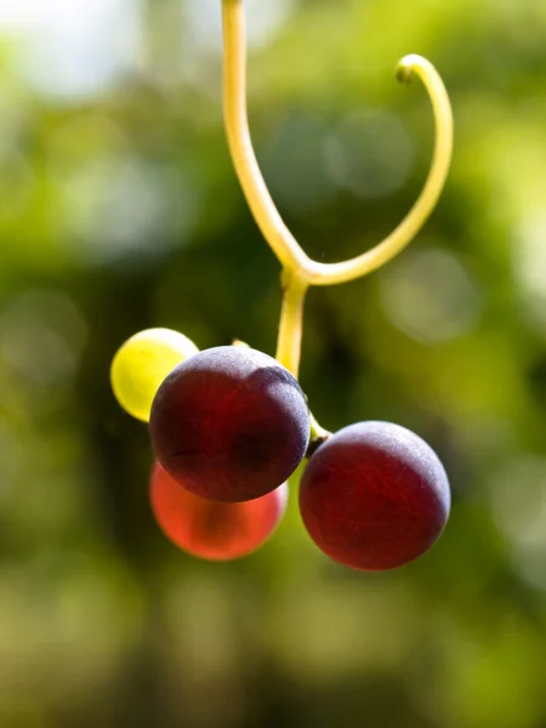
more remote of the small green grape located at (147, 367) and the translucent red grape located at (229, 424): the small green grape
the small green grape located at (147, 367) longest visible dimension: 1 centimetre
distance the small green grape located at (147, 367) to the translucent red grape located at (229, 424): 3 centimetres
